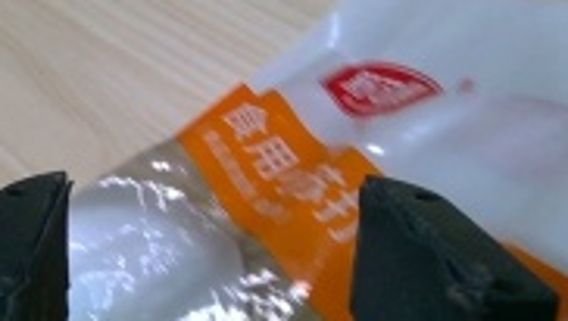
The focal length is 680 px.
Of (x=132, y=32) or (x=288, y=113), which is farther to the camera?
(x=132, y=32)

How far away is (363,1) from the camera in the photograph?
0.26 meters

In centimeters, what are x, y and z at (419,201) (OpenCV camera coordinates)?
(1.8, 0.5, 9.6)

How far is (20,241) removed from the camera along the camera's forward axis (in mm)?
77

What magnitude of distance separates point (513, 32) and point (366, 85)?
4.6cm

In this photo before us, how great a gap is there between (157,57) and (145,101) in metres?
0.02

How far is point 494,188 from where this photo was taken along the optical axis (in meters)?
0.16

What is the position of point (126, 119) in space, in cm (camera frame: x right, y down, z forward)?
(-5.9, -1.5, 25.0)

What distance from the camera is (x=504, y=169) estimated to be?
0.17 meters

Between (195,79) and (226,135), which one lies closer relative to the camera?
(226,135)

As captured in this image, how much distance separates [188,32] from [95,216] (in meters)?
0.10

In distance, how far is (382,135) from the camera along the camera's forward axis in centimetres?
19.5

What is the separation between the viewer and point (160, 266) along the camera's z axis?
0.582 feet

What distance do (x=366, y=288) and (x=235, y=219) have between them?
9.6cm

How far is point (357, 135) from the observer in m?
0.20

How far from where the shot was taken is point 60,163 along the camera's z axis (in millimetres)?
246

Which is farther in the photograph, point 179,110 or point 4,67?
point 4,67

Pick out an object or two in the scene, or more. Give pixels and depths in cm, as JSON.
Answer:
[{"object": "orange strip", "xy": [298, 188], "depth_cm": 19.0}]
